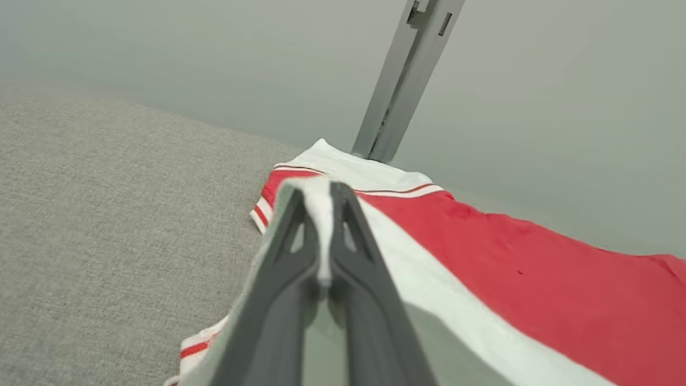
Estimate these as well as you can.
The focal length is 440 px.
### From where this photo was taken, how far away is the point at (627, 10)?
About 0.66 meters

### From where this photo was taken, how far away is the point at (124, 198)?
About 0.28 meters

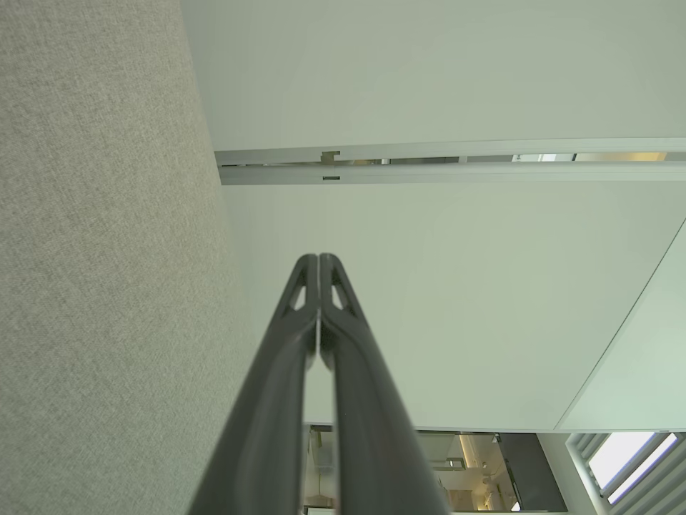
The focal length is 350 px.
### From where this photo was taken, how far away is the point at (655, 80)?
About 0.61 meters

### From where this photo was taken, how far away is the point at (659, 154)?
About 0.68 meters

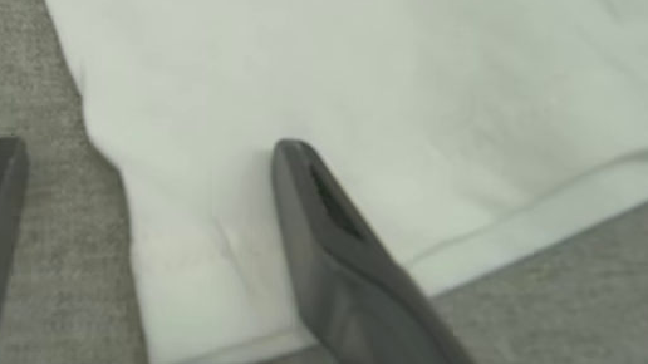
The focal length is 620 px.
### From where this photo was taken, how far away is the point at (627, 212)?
About 0.14 meters

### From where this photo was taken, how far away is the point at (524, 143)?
About 0.12 meters

